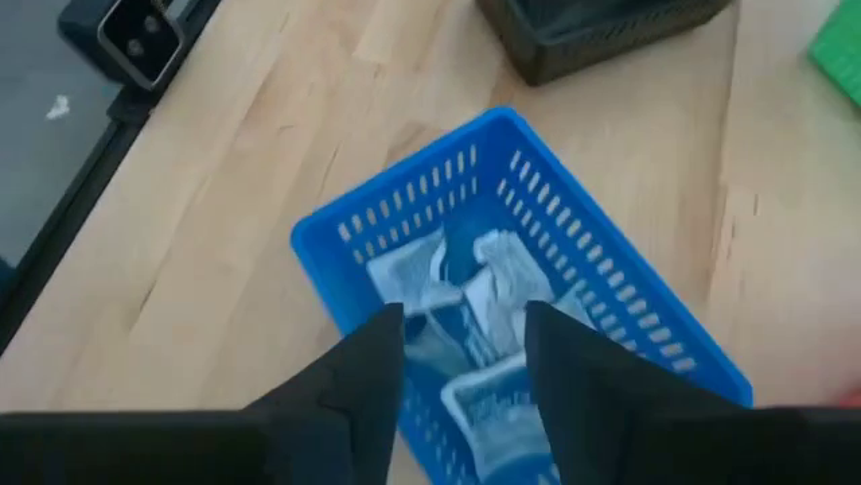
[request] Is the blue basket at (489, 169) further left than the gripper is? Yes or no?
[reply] no
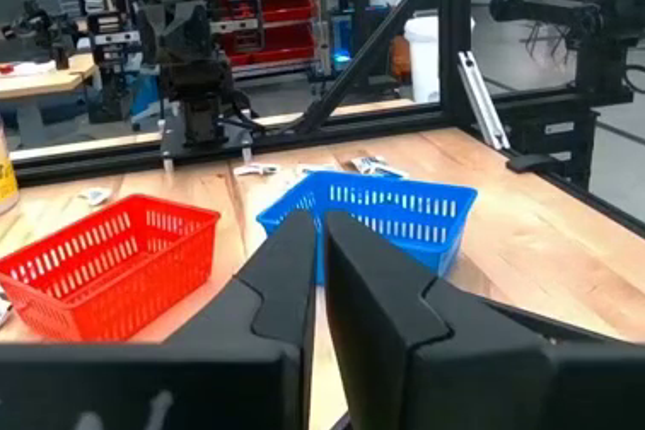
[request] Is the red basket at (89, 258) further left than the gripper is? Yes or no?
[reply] yes
